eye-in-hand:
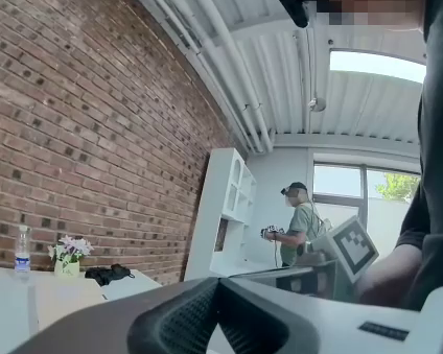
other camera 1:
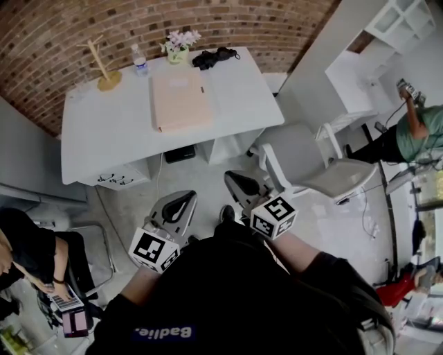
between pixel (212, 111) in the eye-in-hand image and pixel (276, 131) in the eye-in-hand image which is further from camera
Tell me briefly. pixel (276, 131) in the eye-in-hand image
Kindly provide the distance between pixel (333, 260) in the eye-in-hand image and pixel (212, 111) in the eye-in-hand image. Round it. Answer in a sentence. The distance is about 6 ft.
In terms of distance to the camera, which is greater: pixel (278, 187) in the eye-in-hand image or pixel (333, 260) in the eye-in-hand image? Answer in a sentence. Pixel (278, 187) in the eye-in-hand image is more distant.
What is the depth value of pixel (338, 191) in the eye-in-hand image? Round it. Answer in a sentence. It's roughly 8 ft from the lens.
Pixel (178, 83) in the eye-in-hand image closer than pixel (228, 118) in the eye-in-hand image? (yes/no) Yes.
